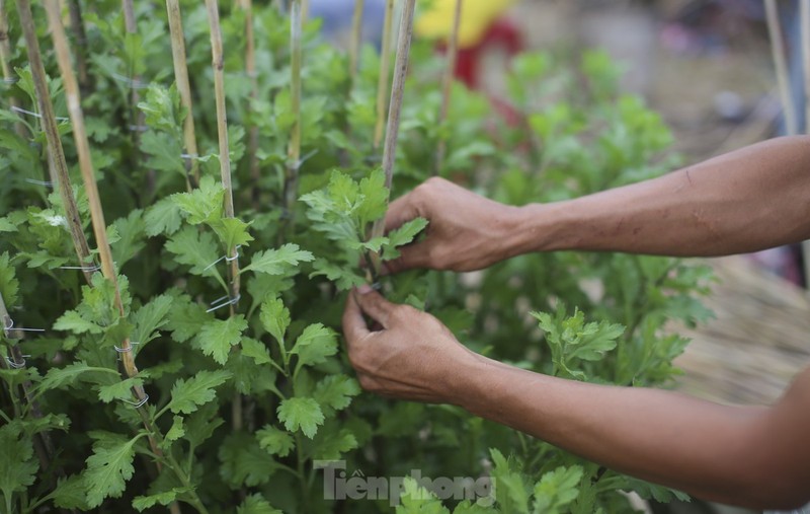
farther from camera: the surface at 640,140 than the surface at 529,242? yes
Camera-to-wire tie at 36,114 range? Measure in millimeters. 1053 mm
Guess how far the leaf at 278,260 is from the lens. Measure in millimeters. 1018 mm
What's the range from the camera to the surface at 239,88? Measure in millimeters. 1211 mm
